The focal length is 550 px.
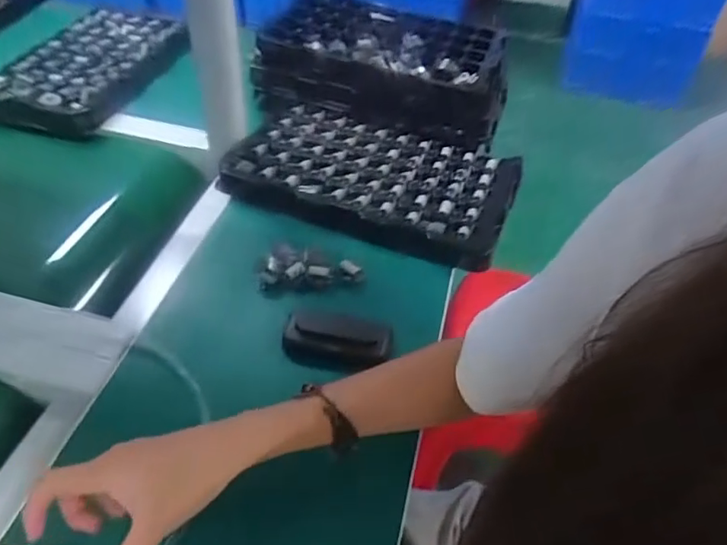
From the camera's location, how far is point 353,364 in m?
0.54

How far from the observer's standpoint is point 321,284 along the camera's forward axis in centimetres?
60.6

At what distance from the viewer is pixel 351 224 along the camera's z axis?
664mm

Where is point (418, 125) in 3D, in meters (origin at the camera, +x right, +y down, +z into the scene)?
(0.078, -0.210, 0.782)

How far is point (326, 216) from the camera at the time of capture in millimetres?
669

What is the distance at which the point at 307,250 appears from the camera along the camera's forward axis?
642 mm

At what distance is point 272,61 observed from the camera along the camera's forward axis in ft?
2.59

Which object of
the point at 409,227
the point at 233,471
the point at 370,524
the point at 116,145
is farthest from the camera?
the point at 116,145

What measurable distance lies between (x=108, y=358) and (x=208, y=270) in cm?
13.4

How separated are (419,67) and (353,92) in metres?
0.10

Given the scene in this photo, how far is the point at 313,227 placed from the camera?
663mm

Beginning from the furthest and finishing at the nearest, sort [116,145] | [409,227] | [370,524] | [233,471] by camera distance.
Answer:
[116,145] → [409,227] → [370,524] → [233,471]

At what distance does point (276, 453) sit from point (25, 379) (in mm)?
286

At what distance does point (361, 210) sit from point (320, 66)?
0.852 feet

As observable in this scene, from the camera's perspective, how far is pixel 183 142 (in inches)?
30.14

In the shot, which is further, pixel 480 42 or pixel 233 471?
pixel 480 42

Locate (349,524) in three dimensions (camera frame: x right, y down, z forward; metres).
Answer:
(-0.012, 0.214, 0.477)

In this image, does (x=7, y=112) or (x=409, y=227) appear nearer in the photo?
(x=409, y=227)

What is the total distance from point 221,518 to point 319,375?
0.15 metres

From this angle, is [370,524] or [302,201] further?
[302,201]

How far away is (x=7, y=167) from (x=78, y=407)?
0.46m

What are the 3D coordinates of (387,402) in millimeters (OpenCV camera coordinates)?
(18, 98, 424)

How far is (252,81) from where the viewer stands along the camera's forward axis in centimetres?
81.0
